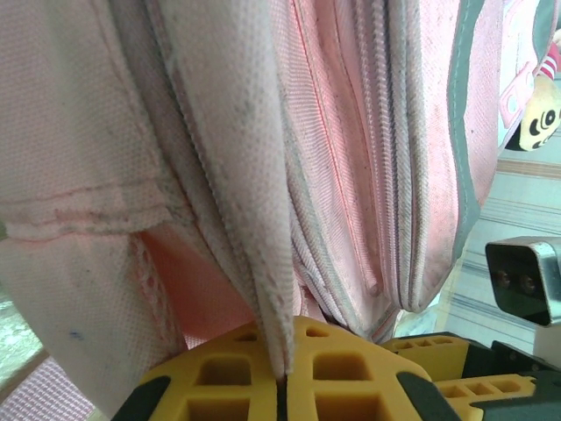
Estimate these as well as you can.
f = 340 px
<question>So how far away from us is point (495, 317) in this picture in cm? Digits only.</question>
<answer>67.0</answer>
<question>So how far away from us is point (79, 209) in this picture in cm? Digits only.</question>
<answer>6.6</answer>
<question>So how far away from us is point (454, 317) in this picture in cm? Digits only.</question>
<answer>71.0</answer>
